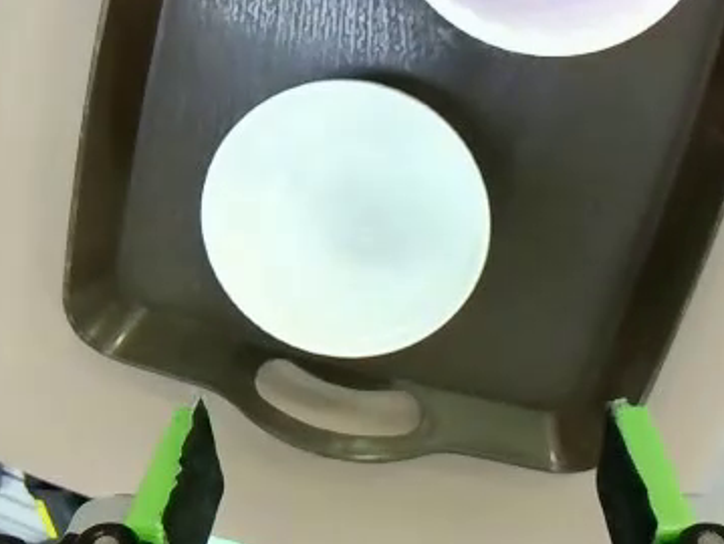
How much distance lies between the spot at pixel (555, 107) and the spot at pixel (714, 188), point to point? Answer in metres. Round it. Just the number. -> 0.08
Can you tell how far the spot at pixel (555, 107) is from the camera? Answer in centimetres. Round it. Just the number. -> 31
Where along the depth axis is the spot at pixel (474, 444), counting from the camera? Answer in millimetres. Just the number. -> 355
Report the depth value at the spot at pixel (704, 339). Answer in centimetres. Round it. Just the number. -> 35
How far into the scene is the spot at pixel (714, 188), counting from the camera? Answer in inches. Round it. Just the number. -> 12
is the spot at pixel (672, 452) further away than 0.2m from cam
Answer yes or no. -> Yes
